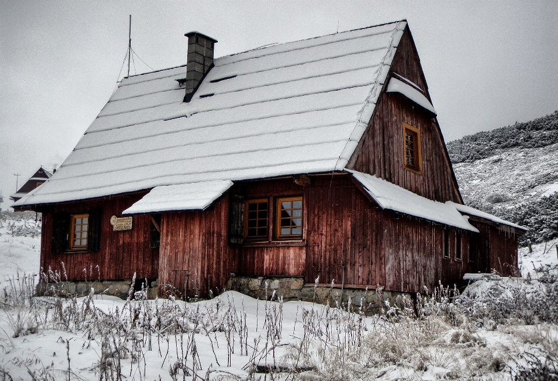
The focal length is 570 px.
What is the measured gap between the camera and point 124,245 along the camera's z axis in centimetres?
1523

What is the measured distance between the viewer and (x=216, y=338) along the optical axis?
7312mm

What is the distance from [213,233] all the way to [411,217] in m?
4.60

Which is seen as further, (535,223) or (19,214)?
(19,214)

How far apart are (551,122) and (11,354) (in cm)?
4735

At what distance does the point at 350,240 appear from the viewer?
41.0 ft

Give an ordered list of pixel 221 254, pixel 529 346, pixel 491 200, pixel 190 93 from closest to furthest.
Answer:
pixel 529 346
pixel 221 254
pixel 190 93
pixel 491 200

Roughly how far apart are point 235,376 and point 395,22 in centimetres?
1228

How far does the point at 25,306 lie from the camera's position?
27.7ft

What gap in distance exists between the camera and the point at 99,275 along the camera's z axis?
15.2 meters

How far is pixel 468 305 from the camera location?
33.9ft

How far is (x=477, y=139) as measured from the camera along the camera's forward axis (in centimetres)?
5000

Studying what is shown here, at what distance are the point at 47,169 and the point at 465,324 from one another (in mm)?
52460

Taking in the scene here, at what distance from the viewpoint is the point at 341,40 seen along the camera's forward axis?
15953 millimetres

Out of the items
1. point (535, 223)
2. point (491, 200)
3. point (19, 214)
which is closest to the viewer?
point (535, 223)

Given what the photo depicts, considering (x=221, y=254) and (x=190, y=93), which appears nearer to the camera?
(x=221, y=254)

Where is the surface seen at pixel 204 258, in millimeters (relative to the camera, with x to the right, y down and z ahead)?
(-1712, 1552, 12961)

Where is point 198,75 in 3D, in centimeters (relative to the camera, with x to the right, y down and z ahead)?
(-254, -362, 1783)

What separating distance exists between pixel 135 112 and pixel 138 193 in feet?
14.0

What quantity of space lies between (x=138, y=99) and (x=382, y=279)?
11.1 meters

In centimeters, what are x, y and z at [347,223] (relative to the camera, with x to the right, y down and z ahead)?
(153, 74, 1257)

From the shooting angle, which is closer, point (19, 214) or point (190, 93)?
point (190, 93)

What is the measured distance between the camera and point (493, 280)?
43.8 ft
